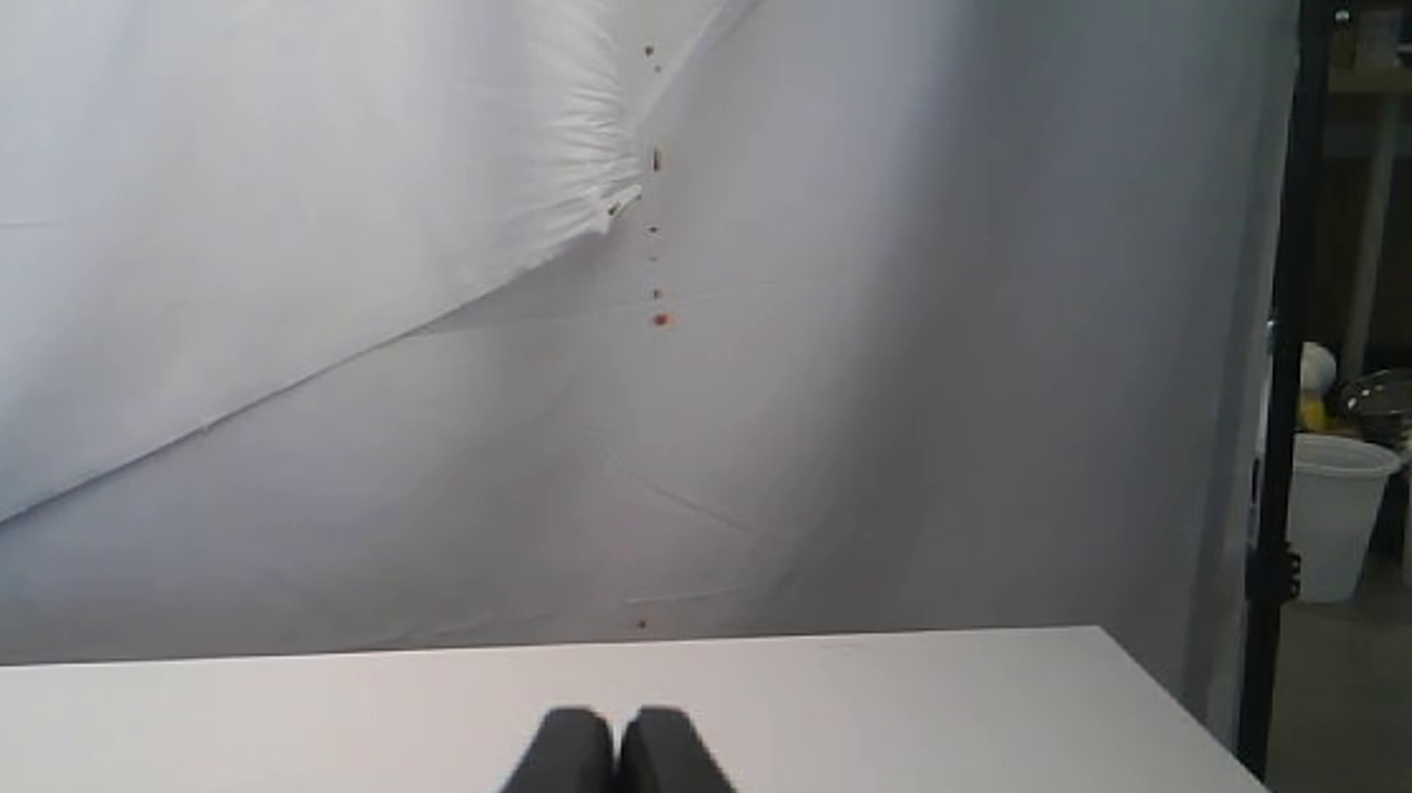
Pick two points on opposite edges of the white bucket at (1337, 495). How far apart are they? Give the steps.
True size ≈ 32.8 cm
Edges: (1329, 602), (1350, 438)
Size in the image = √((1350 - 1329)² + (602 - 438)²) = 165 px
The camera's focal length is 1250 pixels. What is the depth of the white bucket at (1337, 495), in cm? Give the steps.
Distance = focal length × true size / size in the image = 1250 × 32.8 / 165 = 248.5 cm
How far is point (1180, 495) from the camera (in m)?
1.01
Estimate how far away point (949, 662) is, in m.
0.69
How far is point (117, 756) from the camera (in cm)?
60.3
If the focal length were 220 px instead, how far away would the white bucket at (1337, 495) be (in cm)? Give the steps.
Distance = focal length × true size / size in the image = 220 × 32.8 / 165 = 43.7 cm
